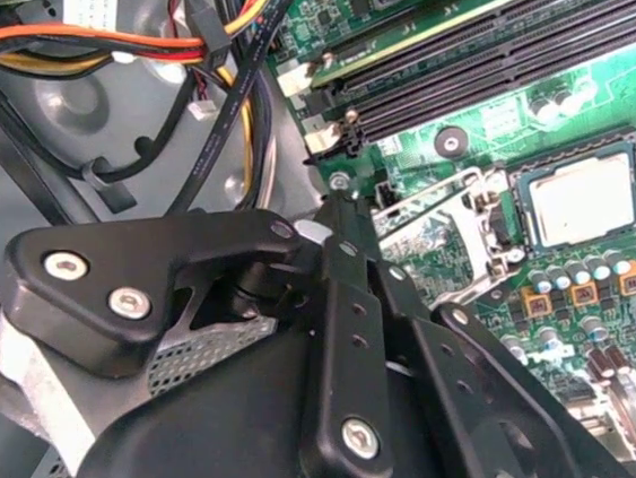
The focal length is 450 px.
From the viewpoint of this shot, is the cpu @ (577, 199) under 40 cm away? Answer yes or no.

yes

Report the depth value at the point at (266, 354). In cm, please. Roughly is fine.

8 cm

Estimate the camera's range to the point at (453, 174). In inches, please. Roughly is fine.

7 in

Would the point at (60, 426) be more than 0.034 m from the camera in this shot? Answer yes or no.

yes

